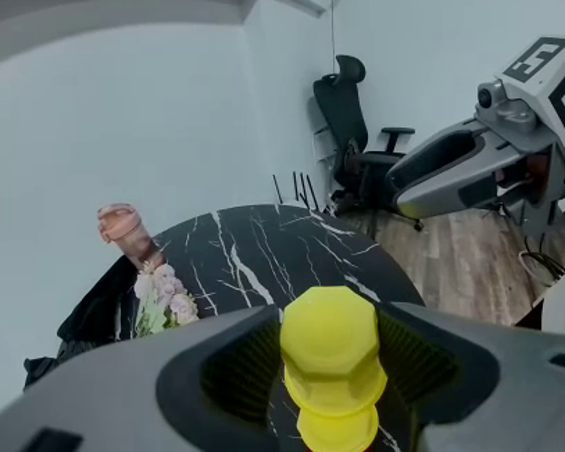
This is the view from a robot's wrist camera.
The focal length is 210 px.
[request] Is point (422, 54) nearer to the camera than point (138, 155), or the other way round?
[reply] point (138, 155)
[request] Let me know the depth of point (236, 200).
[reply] 95.6 centimetres
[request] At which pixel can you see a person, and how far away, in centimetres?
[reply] no person in this image
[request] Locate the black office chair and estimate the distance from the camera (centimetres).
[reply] (343, 118), 112.2 centimetres
